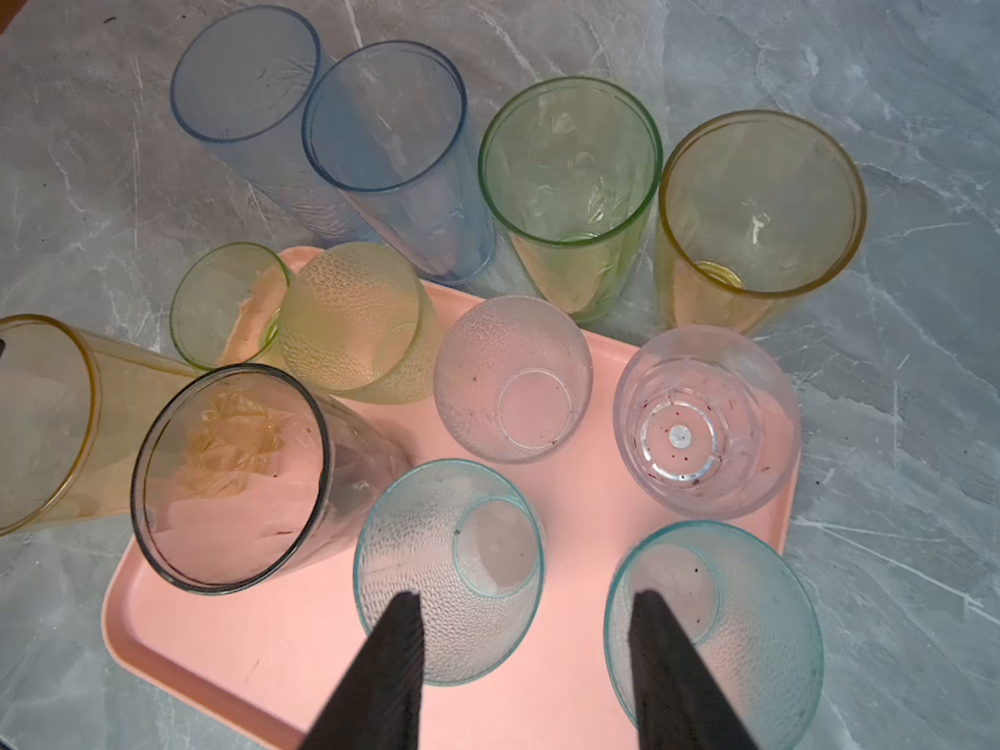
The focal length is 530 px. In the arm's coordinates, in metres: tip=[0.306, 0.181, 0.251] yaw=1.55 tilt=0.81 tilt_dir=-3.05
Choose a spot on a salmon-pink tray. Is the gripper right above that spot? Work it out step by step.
Salmon-pink tray: pixel (529, 732)
Spot straight below the gripper: (585, 554)
Offset right in the picture ≈ -0.033 m
Offset up in the picture ≈ -0.086 m
Picture right, in the arm's axes = (cos(yaw), sin(yaw)) = (cos(1.55), sin(1.55)) = (0.021, 1.000)
Picture up, in the arm's axes = (-sin(yaw), cos(yaw)) = (-1.000, 0.021)
Move = offset right × picture right + offset up × picture up = -0.033 × (0.021, 1.000) + (-0.086) × (-1.000, 0.021) = (0.085, -0.035) m
Target = tip + move = (0.306, 0.181) + (0.085, -0.035) = (0.391, 0.146) m
Distance to move = √(0.085² + (-0.035)²) = 0.092 m
Lined up (within 0.02 m)? 0.092 ≥ 0.02, so no
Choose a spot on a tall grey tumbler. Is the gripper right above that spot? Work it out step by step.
Tall grey tumbler: pixel (248, 70)
Spot straight below the gripper: (585, 554)
Offset right in the picture ≈ -0.187 m
Offset up in the picture ≈ 0.248 m
Picture right, in the arm's axes = (cos(yaw), sin(yaw)) = (cos(1.55), sin(1.55)) = (0.021, 1.000)
Picture up, in the arm's axes = (-sin(yaw), cos(yaw)) = (-1.000, 0.021)
Move = offset right × picture right + offset up × picture up = -0.187 × (0.021, 1.000) + 0.248 × (-1.000, 0.021) = (-0.252, -0.182) m
Target = tip + move = (0.306, 0.181) + (-0.252, -0.182) = (0.054, -0.001) m
Distance to move = √((-0.252)² + (-0.182)²) = 0.311 m
Lined up (within 0.02 m)? 0.311 ≥ 0.02, so no
